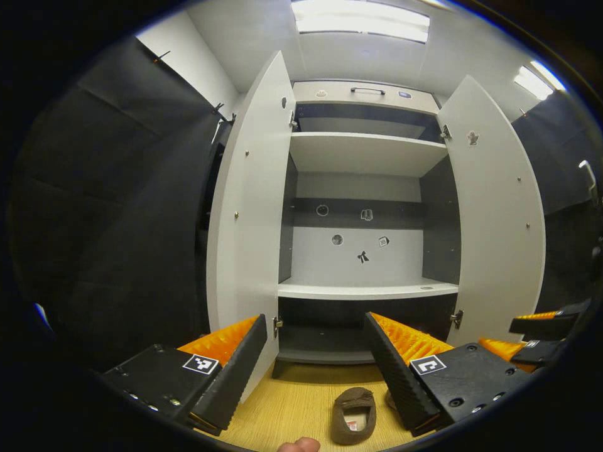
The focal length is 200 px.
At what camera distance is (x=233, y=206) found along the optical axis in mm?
251

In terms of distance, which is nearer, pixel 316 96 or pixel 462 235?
pixel 462 235

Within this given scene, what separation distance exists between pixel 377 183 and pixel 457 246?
0.39 metres

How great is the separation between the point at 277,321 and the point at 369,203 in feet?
1.77

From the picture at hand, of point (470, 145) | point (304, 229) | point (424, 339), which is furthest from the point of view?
point (304, 229)

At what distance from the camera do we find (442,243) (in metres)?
0.51

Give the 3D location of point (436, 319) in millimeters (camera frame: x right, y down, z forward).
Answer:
(408, 331, 454)

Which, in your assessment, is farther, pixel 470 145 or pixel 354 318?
pixel 354 318

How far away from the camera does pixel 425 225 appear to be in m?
0.63

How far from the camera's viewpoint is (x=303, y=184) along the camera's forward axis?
72.8cm

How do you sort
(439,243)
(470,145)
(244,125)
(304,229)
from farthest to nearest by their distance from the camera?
(304,229), (439,243), (470,145), (244,125)

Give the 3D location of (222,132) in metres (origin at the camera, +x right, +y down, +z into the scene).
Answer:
(-0.562, -0.720, 1.167)

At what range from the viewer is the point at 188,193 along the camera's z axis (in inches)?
35.49

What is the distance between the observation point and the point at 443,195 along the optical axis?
1.669 ft

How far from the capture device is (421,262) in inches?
25.74

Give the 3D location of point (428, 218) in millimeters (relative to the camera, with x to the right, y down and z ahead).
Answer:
(450, -31, 611)

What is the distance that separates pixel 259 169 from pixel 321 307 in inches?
21.93

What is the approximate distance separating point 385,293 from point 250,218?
35.9 cm

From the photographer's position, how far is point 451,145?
42.5 centimetres

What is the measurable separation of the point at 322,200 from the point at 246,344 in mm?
649

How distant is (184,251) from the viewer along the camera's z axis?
32.25 inches

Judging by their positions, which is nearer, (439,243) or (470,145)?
(470,145)

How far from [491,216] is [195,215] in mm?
1154
